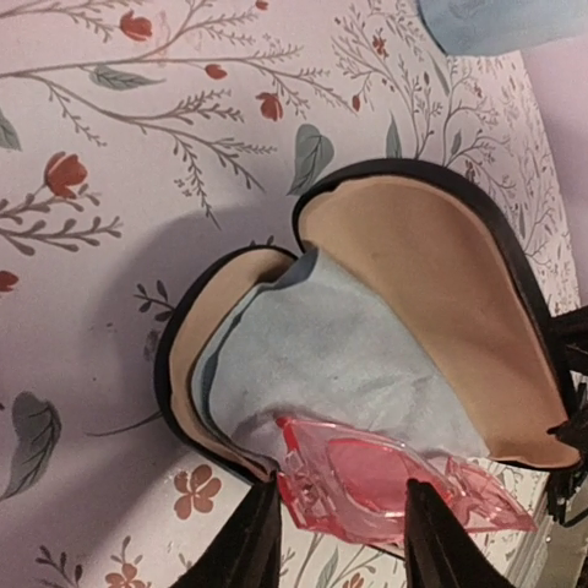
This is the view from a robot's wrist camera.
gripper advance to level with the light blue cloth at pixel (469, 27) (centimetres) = 20.9
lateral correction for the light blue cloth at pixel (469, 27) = right
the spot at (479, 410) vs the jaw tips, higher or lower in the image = higher
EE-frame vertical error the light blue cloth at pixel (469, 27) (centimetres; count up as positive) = +14.1
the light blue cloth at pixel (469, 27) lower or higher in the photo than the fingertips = higher
